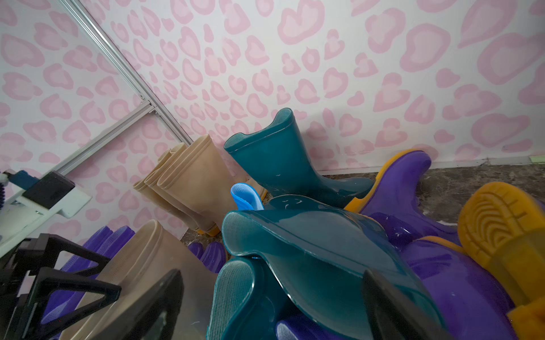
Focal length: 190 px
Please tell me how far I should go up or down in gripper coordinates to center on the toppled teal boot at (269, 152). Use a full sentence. The gripper's vertical error to the toppled teal boot at (269, 152), expressed in its own frame, is 5.1 centimetres down.
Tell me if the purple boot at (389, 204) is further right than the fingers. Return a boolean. true
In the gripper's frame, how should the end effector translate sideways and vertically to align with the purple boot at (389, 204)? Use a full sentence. Aligning the claw with the purple boot at (389, 204) in the tool frame takes 22.0 centimetres to the right and 12.5 centimetres down.
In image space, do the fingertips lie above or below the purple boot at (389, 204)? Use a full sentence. In the photo, the fingertips are below the purple boot at (389, 204).
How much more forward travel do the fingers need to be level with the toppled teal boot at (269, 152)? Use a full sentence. Counting only the direction the gripper points, the toppled teal boot at (269, 152) is ahead of the jaw tips by 29.0 centimetres.
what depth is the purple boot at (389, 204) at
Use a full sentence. The purple boot at (389, 204) appears at a camera distance of 35.7 centimetres.
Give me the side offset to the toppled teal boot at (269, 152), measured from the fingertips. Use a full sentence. Seen from the wrist camera, the toppled teal boot at (269, 152) is offset from the fingertips by 0.4 centimetres to the left.
